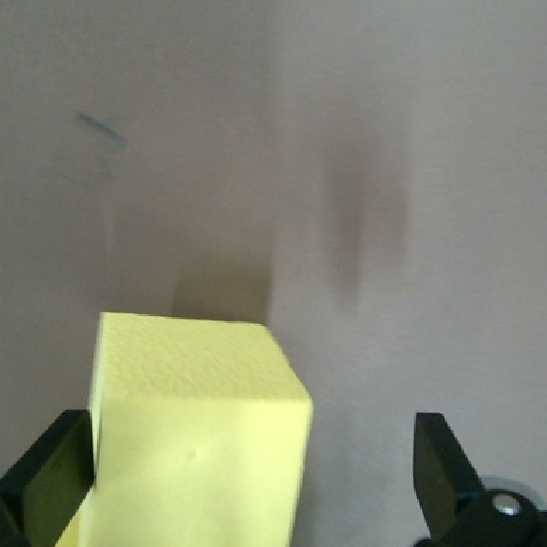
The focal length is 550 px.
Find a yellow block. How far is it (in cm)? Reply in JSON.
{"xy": [200, 406], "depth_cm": 14.0}
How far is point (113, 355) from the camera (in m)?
0.155
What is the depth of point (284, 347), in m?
0.210
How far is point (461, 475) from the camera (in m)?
0.117
